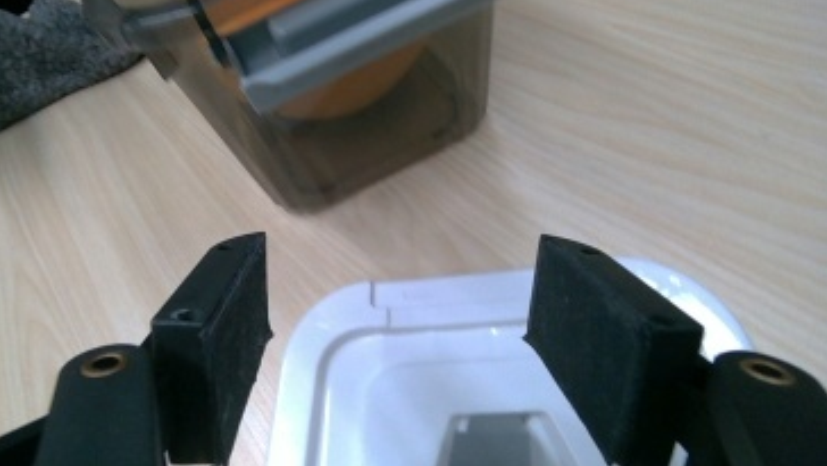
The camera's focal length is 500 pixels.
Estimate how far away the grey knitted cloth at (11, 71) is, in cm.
36.9
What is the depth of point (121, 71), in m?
0.393
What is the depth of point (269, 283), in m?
0.241
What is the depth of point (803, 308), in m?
0.175
